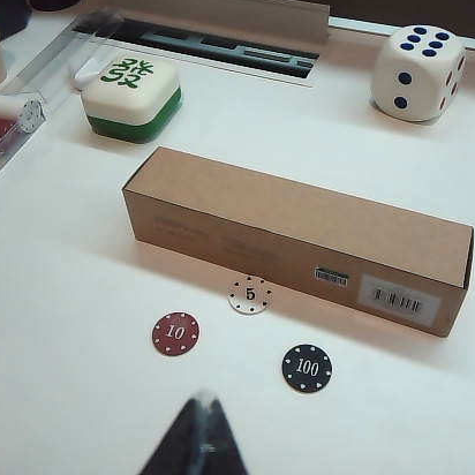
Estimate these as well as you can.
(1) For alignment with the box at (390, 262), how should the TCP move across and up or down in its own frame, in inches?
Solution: right 4.3, then down 6.6
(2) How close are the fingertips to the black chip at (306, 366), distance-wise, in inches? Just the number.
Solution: 13.1
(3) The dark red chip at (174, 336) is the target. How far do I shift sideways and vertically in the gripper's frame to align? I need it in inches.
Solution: left 2.4, then down 9.5
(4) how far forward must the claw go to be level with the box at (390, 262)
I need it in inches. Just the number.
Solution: 9.9
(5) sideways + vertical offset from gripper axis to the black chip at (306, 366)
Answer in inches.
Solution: right 1.8, then down 9.7
